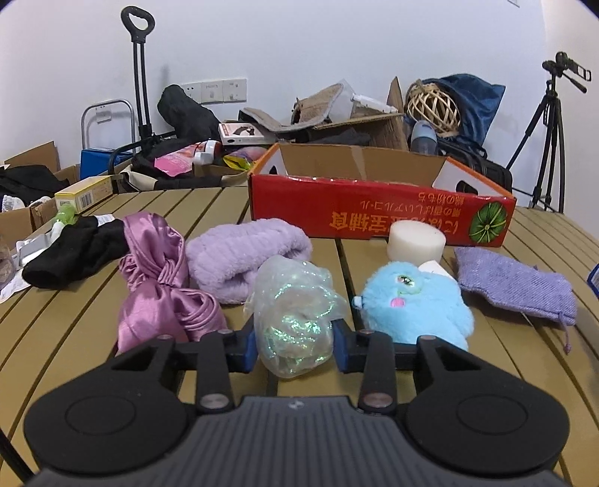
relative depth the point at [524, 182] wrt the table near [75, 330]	0.835 m.
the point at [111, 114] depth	0.883 m.
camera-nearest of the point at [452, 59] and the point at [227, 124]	The point at [227, 124].
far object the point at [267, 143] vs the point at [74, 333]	The point at [267, 143].
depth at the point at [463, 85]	0.717 m.
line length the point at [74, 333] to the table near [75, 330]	0.005 m.
